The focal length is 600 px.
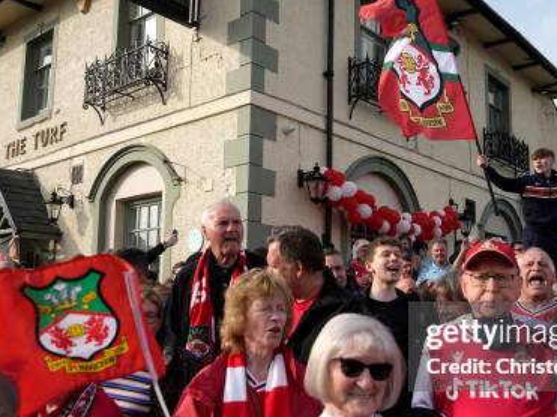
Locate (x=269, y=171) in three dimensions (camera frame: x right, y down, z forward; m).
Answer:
(-0.12, -0.53, 8.85)

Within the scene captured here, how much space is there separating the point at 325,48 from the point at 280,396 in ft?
27.7

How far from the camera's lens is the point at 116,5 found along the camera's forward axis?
11.1m

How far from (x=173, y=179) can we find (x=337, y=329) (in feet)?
25.5

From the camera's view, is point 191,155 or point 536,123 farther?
point 536,123

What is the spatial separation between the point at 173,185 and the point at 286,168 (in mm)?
1828

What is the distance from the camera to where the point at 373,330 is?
6.81 ft

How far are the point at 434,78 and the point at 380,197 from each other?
4.11 m

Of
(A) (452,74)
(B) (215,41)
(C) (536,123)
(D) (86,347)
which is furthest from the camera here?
(C) (536,123)

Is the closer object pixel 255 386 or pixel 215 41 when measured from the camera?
pixel 255 386

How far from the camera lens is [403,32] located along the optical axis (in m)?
7.19

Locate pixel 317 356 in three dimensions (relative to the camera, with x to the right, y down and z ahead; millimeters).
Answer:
(137, 520, 2076)

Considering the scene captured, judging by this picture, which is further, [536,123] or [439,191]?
[536,123]

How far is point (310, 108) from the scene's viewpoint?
968 centimetres

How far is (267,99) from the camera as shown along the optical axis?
898 cm

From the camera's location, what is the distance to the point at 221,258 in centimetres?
422

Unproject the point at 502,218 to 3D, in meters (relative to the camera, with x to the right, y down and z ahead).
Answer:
(5.47, 0.23, 14.30)

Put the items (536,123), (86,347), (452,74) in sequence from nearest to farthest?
(86,347)
(452,74)
(536,123)

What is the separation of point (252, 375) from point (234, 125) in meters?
6.68

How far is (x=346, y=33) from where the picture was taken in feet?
34.5

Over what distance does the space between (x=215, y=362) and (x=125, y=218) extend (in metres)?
8.45

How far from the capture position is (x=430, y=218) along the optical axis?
35.4 ft

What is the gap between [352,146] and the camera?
33.9ft
